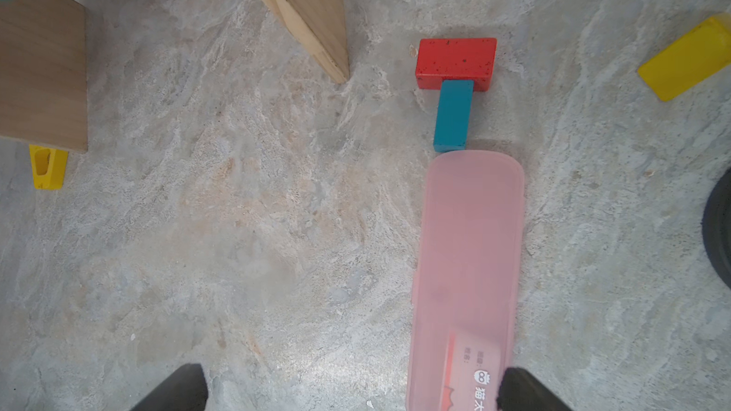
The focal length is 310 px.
in-plane offset from the gripper's centerline to the blue block at pixel (x=455, y=101):
Right: 3 inches, then up: 2 inches
gripper move toward the red block at pixel (x=449, y=59):
Right: 3 inches, then up: 3 inches, then forward: 8 inches
the blue block at pixel (x=455, y=101) offset from the gripper tips along pointing direction:
8 inches
in-hand camera vertical offset from the gripper's centerline to the yellow block at pixel (x=717, y=41):
Up: 3 inches
